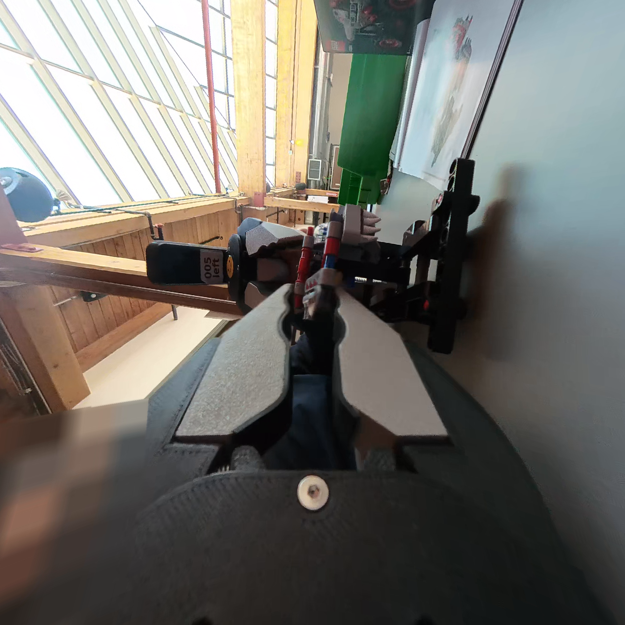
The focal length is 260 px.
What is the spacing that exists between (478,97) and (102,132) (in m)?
5.335

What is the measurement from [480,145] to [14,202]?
2.525 m

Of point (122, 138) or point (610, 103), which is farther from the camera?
point (122, 138)

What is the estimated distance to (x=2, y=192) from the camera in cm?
153.3

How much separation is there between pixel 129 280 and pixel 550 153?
68.89 inches

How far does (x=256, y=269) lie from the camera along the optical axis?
288 millimetres

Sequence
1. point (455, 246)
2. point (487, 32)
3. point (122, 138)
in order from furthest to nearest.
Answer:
1. point (122, 138)
2. point (487, 32)
3. point (455, 246)

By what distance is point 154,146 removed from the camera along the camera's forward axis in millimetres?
4609

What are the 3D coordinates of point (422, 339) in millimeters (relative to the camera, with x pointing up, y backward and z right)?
(-18, -173, 73)

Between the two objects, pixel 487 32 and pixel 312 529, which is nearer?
pixel 312 529

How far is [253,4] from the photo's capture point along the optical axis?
14.648 ft

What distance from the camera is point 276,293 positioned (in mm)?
122

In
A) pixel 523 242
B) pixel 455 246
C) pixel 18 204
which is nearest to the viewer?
pixel 523 242

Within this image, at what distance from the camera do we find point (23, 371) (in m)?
1.906

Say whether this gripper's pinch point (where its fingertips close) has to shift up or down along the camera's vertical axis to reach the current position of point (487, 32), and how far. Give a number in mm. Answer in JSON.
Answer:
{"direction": "up", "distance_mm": 136}

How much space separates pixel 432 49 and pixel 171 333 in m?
3.690

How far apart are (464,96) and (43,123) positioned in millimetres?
4801

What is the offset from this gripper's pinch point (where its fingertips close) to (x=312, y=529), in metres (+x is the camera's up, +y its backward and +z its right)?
(-0.051, 0.108, 0.000)

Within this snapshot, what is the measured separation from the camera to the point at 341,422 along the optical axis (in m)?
0.073

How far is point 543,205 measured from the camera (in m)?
0.081

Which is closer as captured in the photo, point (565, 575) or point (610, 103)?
point (565, 575)

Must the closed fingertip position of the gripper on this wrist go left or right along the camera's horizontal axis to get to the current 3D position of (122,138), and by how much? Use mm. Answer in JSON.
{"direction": "left", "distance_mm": 2918}

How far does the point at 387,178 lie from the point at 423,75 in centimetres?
23.0

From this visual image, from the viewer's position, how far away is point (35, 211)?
1720 mm

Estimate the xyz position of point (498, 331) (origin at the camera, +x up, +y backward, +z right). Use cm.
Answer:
(-0.7, -9.4, 6.7)

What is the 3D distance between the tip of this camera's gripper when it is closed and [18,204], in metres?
2.465

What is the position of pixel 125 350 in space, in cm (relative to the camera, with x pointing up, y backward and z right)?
(-43.3, -301.7, -214.8)
